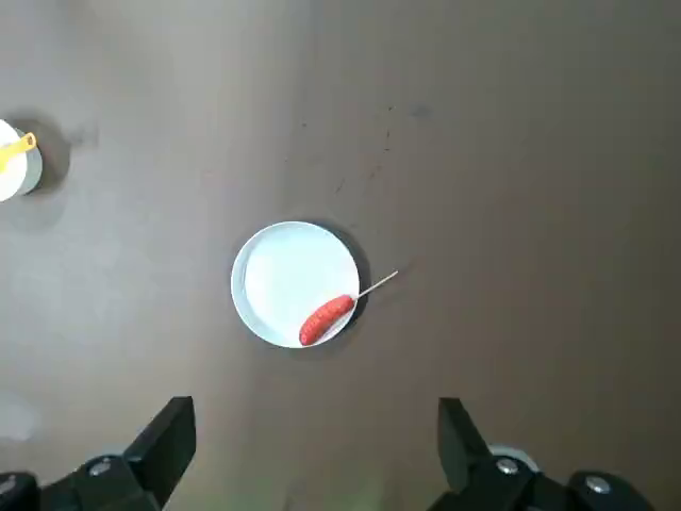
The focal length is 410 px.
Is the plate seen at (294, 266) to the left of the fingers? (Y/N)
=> Y
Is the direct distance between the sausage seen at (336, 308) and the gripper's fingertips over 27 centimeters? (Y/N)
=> Y
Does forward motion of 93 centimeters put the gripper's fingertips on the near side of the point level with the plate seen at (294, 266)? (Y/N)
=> N
